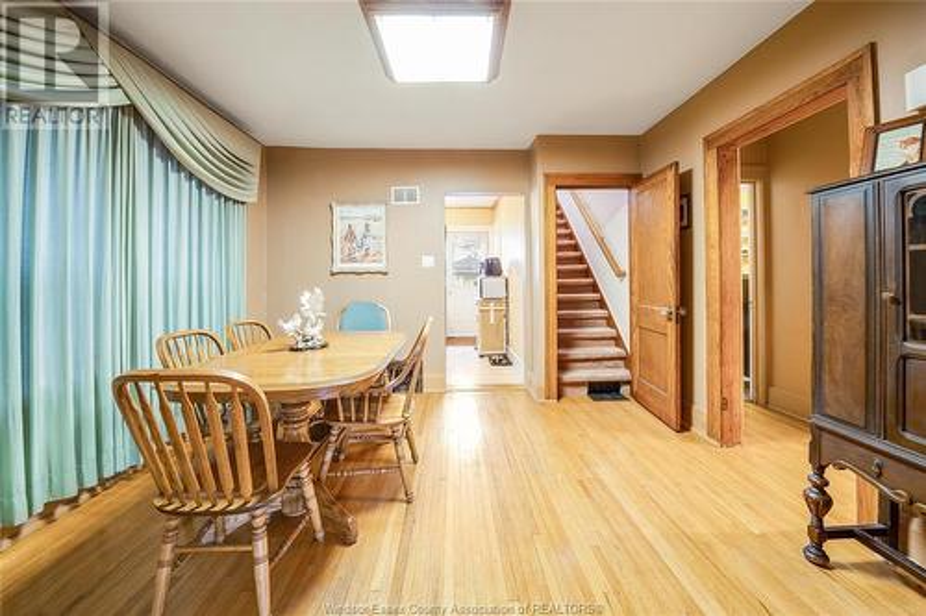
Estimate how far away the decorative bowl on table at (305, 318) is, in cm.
228.4
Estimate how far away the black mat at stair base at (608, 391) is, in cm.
409.8
